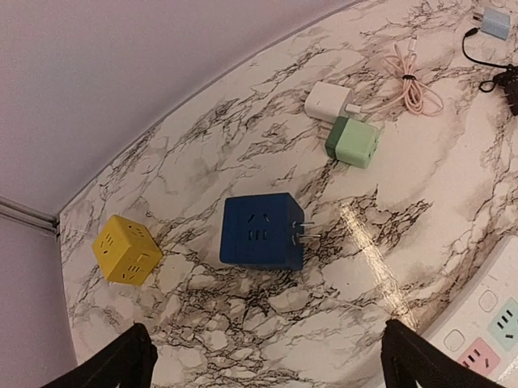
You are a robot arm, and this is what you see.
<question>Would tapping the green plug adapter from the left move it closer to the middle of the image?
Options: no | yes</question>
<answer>no</answer>
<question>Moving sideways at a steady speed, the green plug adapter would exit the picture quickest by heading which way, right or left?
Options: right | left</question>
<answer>right</answer>
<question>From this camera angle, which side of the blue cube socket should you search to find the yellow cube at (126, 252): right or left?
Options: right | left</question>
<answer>left</answer>
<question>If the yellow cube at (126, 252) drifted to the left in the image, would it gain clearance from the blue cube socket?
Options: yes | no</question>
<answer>yes</answer>
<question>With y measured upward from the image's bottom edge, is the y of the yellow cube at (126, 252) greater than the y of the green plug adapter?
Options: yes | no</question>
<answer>no</answer>
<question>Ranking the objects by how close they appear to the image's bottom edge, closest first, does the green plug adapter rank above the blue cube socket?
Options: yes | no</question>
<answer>no</answer>
